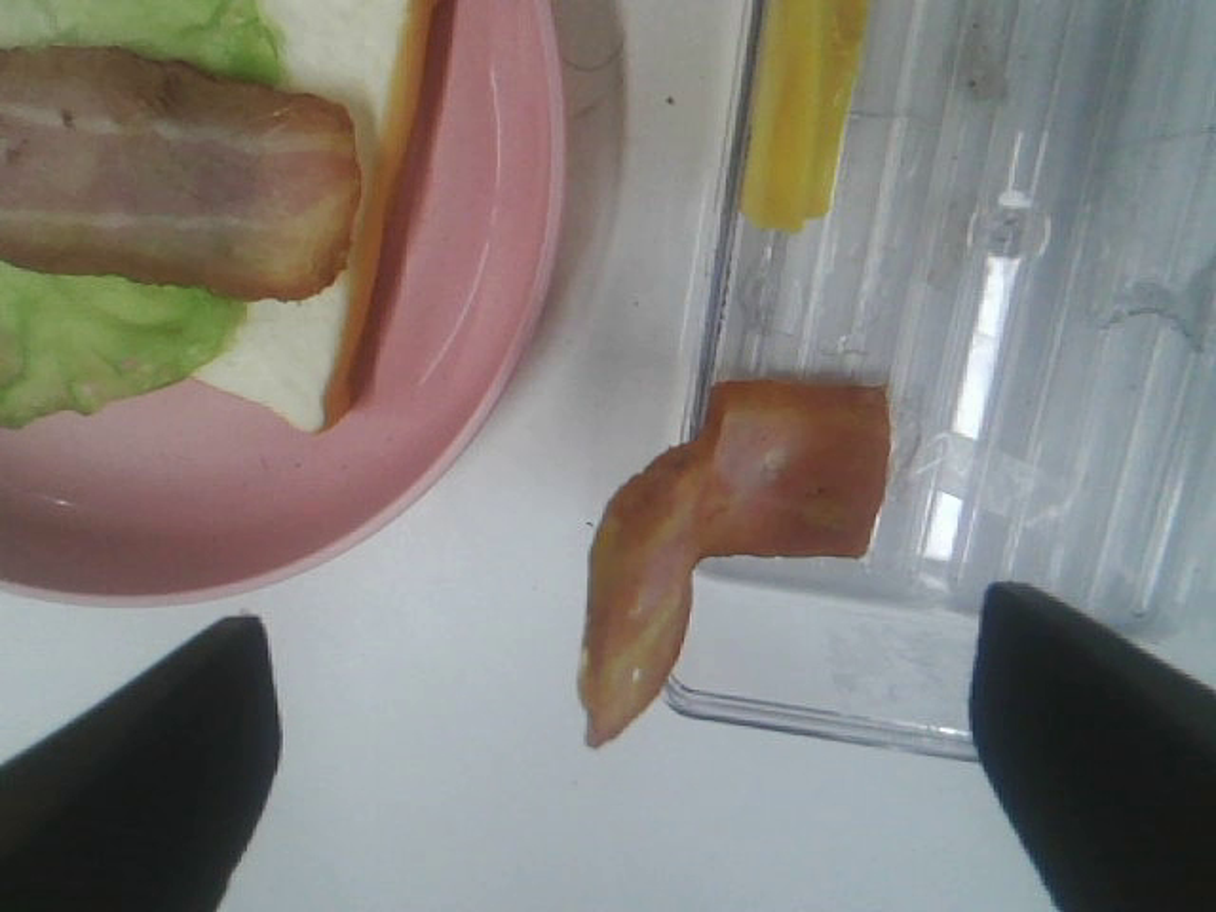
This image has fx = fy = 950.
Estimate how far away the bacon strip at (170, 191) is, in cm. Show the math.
True size ≈ 4.3 cm
Opposite edges: (158, 281), (188, 64)
Size in the image = √((188 − 158)² + (281 − 64)²) = 219 px
Depth = focal length × true size / size in the image = 950 × 4.3 / 219 = 18.7 cm
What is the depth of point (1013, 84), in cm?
20.2
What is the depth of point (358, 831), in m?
0.252
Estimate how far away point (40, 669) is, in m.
0.245
